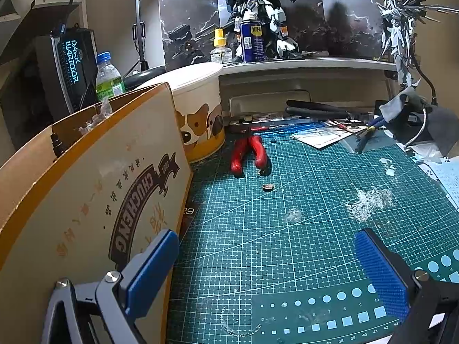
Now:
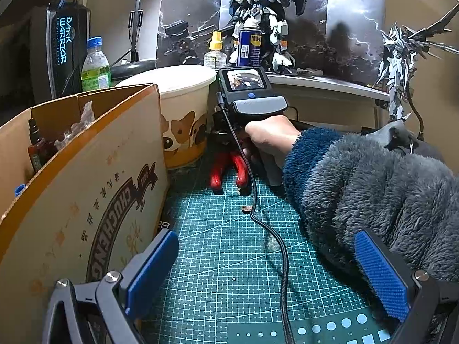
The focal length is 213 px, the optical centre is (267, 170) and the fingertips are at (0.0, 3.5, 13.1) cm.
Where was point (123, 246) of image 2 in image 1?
[147, 227]
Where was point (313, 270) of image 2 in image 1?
[335, 237]
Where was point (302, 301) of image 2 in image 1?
[326, 269]
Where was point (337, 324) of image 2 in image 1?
[363, 290]
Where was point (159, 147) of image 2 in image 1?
[178, 141]
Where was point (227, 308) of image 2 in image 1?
[251, 281]
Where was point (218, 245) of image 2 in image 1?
[241, 222]
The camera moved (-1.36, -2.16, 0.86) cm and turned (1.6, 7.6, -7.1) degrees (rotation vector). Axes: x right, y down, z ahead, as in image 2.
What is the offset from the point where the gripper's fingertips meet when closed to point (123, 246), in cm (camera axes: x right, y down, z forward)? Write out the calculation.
Same point in image 1: (147, 227)
Lens distortion: too large to triangulate
Estimated depth ~ 12.8 cm
Right of the camera ~ -11.0 cm
Down from the camera ~ 5.8 cm
Offset = (right, down, depth) - fingertips = (-11.0, 5.8, 12.8) - (0.0, 3.5, 13.1) = (-11.0, 2.3, -0.3) cm
Between the fingers? no
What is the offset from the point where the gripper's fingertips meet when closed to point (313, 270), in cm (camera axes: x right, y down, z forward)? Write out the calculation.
Same point in image 1: (335, 237)
Lens distortion: too large to triangulate
Estimated depth ~ 19.8 cm
Right of the camera ~ 4.7 cm
Down from the camera ~ 10.2 cm
Offset = (right, down, depth) - fingertips = (4.7, 10.2, 19.8) - (0.0, 3.5, 13.1) = (4.7, 6.7, 6.7) cm
Between the fingers? no
